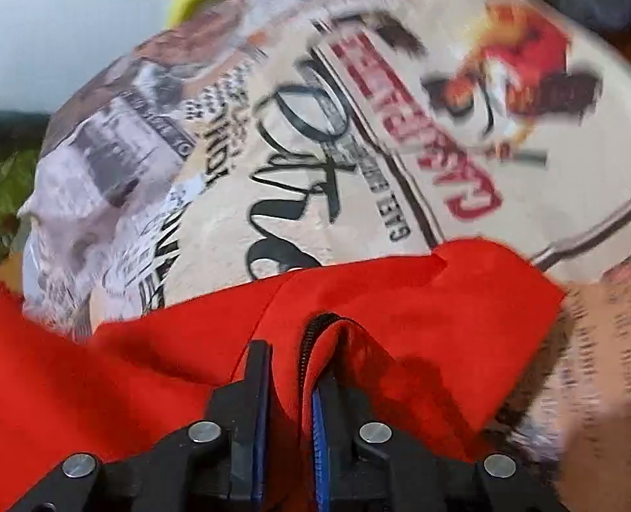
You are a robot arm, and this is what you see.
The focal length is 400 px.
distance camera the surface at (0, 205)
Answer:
Roughly 121.3 cm.
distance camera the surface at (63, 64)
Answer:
Roughly 120.3 cm.
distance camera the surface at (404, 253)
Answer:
Roughly 22.8 cm.
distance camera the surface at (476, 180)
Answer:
Roughly 24.5 cm.
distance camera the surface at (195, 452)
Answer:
Roughly 6.9 cm.
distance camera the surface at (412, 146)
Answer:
Roughly 28.6 cm.
